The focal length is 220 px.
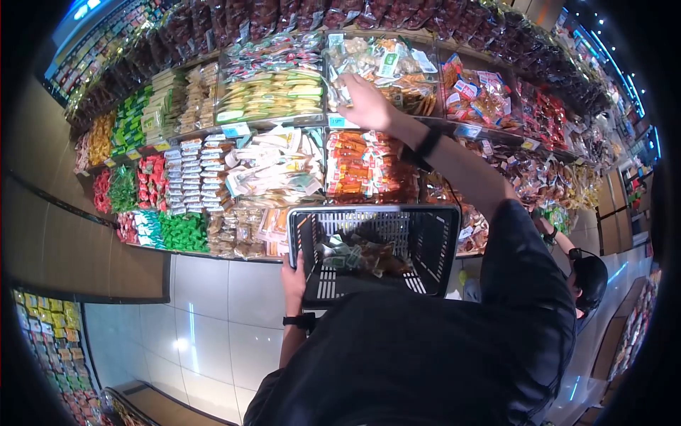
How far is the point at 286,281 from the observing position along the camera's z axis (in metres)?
0.58

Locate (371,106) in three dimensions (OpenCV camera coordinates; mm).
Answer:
(64, -182, 336)

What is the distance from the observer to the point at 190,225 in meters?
0.83

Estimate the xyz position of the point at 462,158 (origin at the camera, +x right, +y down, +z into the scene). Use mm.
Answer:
(210, -90, 305)

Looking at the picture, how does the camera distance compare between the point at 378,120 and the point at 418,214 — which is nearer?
the point at 378,120

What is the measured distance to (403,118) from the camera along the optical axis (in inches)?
12.78

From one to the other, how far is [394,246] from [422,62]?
2.170 ft

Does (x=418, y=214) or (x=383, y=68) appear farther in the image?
(x=418, y=214)

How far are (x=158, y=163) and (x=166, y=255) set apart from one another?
114.5 cm

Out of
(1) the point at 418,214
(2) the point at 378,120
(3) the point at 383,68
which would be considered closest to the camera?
(2) the point at 378,120

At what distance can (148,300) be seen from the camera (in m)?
1.29

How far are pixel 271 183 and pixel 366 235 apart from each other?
16.08 inches

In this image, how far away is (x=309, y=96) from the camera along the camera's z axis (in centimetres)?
48.1

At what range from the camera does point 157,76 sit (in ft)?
1.49

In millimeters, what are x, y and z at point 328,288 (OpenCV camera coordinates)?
(-16, 257, 718)

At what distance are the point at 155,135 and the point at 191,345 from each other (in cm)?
512.8

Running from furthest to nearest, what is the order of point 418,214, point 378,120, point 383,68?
point 418,214
point 383,68
point 378,120

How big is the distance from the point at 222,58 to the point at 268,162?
36.3 cm

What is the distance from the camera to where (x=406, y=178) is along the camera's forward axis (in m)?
0.64

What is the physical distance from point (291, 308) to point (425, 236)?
53.5cm

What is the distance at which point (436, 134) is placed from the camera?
0.67 metres

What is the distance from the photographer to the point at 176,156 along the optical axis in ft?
2.00
